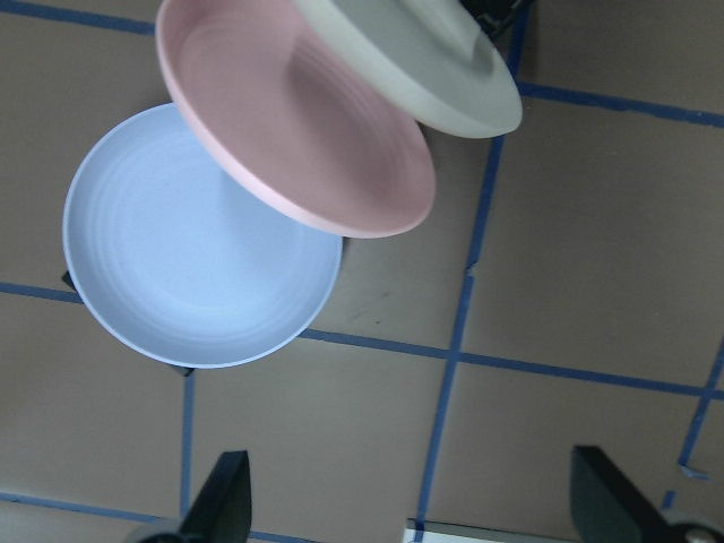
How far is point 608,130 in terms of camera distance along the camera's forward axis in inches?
16.71

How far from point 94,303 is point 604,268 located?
424 millimetres

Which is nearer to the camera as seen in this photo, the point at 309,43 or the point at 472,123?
the point at 472,123

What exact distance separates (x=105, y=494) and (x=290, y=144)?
0.44 metres

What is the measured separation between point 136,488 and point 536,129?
1.692 feet

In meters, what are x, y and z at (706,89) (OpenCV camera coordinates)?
(0.270, -0.146, 0.414)

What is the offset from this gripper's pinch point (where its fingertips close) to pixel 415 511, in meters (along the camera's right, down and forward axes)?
(0.040, 0.188, 0.380)

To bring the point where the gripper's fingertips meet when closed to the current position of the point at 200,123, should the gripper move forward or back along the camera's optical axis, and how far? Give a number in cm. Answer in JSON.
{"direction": "forward", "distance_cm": 10.5}

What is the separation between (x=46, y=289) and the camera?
47.4cm

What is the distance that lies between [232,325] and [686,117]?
408 mm

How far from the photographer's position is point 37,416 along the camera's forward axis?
51.4 centimetres

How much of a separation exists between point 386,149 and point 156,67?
0.657ft

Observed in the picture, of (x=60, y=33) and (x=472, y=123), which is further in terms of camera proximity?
(x=60, y=33)

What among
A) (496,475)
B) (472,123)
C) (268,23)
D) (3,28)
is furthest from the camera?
(496,475)

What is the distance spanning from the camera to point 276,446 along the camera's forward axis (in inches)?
20.44

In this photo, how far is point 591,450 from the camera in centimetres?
14.0

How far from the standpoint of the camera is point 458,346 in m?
0.48

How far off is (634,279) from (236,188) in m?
0.35

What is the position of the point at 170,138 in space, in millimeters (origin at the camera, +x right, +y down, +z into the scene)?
(-155, -108, 419)

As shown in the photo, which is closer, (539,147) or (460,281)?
(539,147)

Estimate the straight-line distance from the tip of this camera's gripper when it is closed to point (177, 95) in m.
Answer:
0.21

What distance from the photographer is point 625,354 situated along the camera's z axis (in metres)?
0.48

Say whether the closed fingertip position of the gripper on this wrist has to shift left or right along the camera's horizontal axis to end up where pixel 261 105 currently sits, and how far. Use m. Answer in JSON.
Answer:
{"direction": "left", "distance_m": 0.077}

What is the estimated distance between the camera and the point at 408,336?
18.97 inches

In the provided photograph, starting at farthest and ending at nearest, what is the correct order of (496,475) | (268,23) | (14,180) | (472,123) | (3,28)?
(496,475) > (14,180) > (3,28) > (268,23) > (472,123)

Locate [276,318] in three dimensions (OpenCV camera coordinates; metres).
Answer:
(-0.073, 0.037, 0.435)

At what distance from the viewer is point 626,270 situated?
1.506 feet
